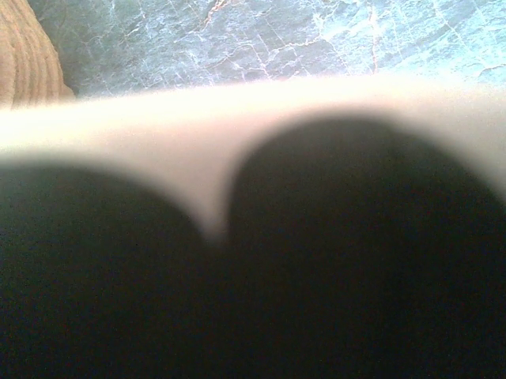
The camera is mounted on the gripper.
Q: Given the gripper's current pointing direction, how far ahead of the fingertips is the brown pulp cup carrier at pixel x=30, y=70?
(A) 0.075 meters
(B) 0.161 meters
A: (A) 0.075 meters
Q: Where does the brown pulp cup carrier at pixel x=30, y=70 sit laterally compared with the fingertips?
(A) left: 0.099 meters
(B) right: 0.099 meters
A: (A) left: 0.099 meters
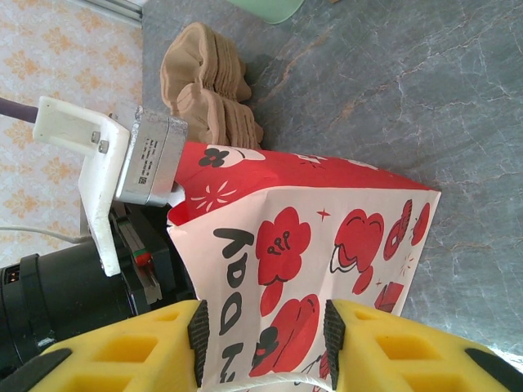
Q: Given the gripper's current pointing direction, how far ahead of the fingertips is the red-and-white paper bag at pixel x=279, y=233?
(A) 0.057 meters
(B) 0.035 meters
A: (A) 0.057 meters
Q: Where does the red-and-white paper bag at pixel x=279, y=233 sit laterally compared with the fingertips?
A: Right: 0.006 meters
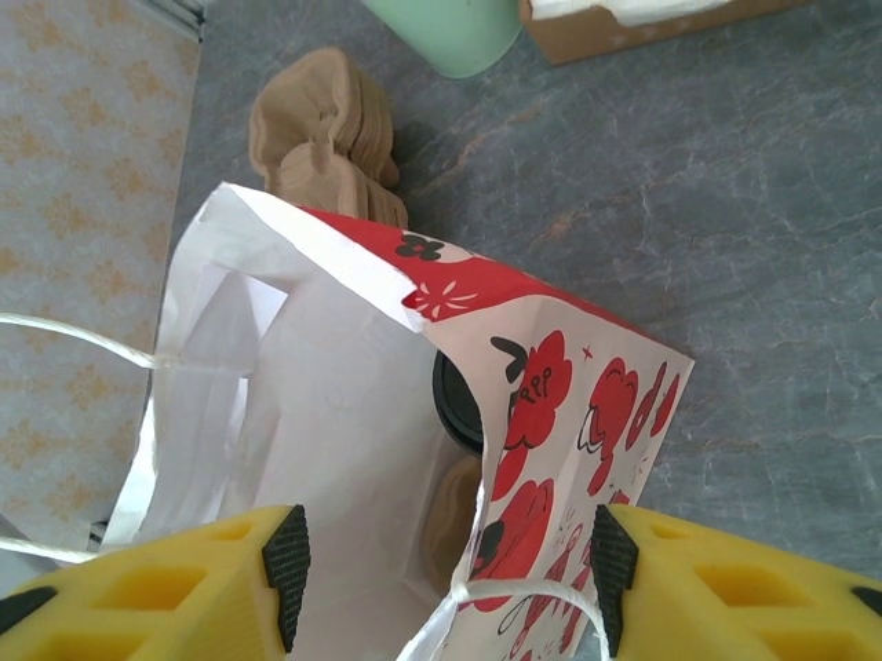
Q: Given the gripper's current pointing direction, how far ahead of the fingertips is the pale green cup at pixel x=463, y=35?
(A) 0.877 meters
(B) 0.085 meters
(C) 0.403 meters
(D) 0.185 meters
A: (C) 0.403 meters
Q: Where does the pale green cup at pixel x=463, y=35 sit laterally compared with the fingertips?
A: Right: 0.013 meters
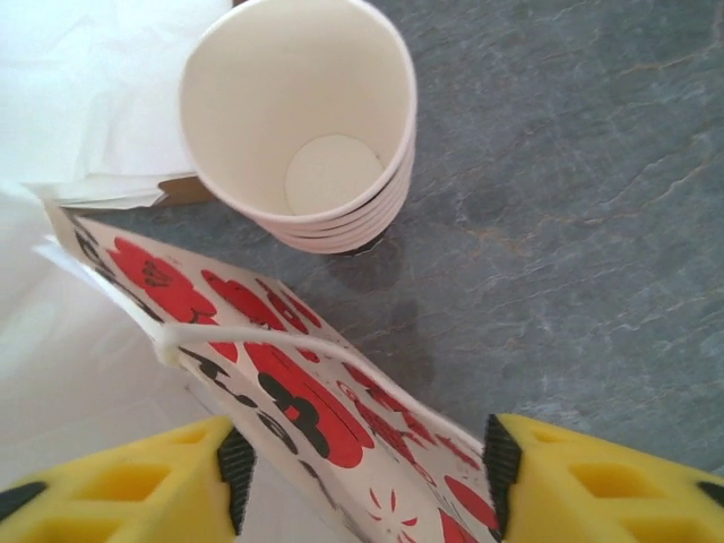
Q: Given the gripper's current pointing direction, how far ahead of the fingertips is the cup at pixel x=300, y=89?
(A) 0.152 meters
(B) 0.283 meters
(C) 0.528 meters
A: (A) 0.152 meters
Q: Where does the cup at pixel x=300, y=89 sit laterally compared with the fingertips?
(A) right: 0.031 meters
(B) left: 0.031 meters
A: (B) left: 0.031 meters
